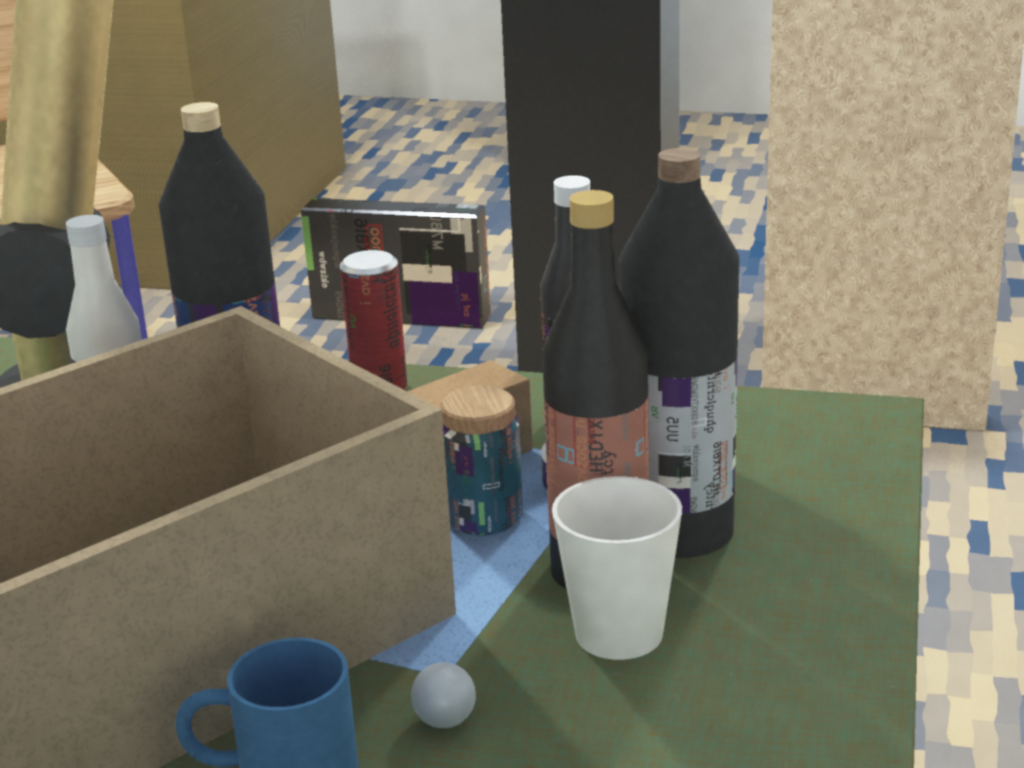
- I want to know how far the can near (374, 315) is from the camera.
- 145.8 cm
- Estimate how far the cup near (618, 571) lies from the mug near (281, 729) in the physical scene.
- 25.4 cm
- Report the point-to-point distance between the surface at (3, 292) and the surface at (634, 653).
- 65.8 cm
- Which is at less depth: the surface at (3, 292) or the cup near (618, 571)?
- The cup near (618, 571)
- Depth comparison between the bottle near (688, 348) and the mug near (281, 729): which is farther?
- The bottle
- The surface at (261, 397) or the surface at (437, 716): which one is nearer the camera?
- The surface at (437, 716)
